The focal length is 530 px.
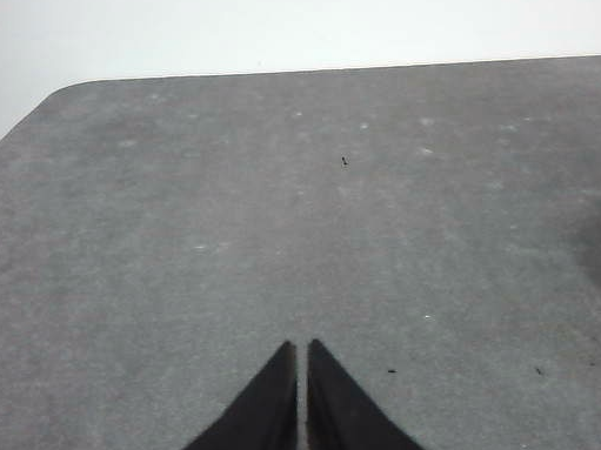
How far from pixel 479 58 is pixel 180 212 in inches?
18.82

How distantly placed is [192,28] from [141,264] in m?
0.406

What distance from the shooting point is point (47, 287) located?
33.8 centimetres

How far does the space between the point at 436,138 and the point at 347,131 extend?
3.40 inches

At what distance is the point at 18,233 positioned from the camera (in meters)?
0.393

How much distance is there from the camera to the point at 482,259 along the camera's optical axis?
0.345 meters

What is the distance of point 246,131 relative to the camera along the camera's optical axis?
539 mm

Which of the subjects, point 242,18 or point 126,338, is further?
point 242,18

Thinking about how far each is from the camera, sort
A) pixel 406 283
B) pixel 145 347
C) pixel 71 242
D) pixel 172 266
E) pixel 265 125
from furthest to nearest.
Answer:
1. pixel 265 125
2. pixel 71 242
3. pixel 172 266
4. pixel 406 283
5. pixel 145 347

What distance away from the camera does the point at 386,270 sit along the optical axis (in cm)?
33.9

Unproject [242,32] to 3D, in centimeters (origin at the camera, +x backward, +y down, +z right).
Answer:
(-66.3, -23.8, -7.1)

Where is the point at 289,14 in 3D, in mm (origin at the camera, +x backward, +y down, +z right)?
(-654, -257, -13)

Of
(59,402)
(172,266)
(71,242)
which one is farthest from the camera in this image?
(71,242)

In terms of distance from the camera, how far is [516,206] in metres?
0.398

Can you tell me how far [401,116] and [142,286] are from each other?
33.4 centimetres

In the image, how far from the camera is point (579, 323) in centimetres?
29.3

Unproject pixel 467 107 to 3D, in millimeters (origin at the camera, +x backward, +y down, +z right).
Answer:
(-568, -125, 177)

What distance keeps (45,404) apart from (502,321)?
24.2 cm

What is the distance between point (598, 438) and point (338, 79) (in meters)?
0.522

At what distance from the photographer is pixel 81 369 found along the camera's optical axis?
0.279 metres

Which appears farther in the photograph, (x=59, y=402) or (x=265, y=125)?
(x=265, y=125)

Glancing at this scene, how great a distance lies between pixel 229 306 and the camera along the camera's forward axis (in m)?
0.317

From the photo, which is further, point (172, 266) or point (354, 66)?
point (354, 66)
